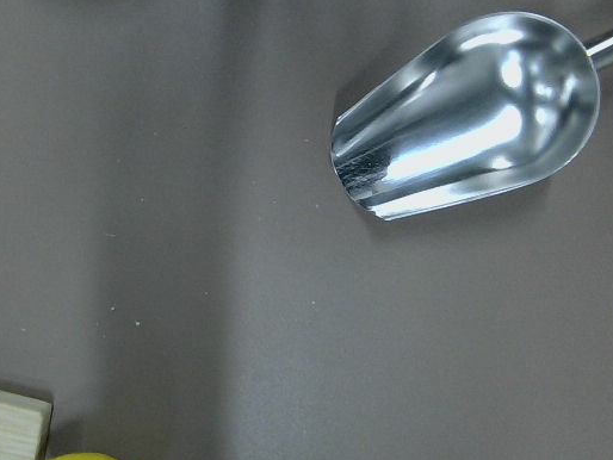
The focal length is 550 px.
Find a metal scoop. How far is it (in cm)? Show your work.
Location: (493, 109)
Edges: (457, 28), (505, 190)
Apparent span = sqrt((505 - 457)^2 + (190 - 28)^2) = 169 px
Actual span: about 9.7 cm
Distance from the camera = focal length * actual span / apparent span = 550 * 9.7 / 169 = 31.6 cm
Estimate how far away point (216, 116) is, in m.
0.361
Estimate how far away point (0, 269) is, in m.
0.379
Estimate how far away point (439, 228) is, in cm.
35.3
